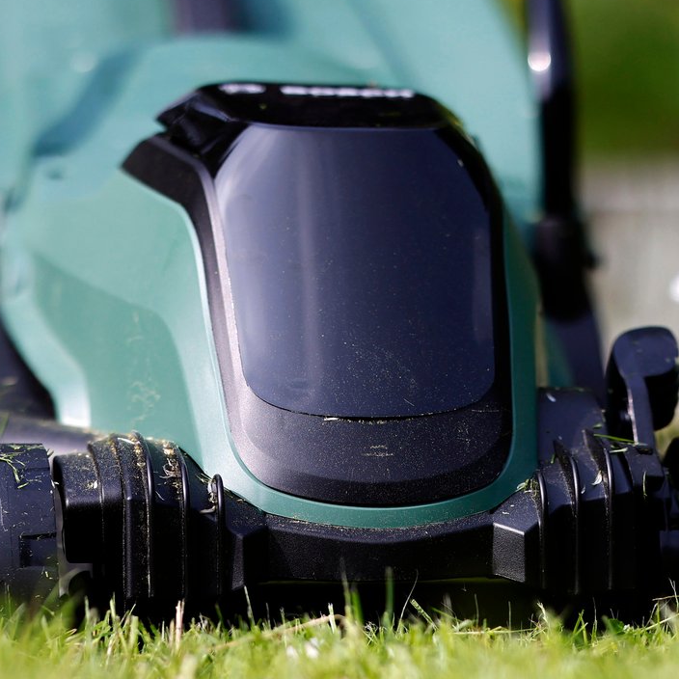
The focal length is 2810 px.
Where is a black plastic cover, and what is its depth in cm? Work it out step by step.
Position in the image: (347, 285)
Opposite edges: (260, 83), (434, 499)
Span in the image = √((434 − 260)² + (499 − 83)²) = 451 px
Physical span ≈ 18.4 cm
Distance = focal length × physical span / span in the image = 2810 × 18.4 / 451 = 114.6 cm
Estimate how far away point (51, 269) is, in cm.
125.3
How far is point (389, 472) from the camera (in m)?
1.12
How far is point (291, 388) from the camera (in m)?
1.12
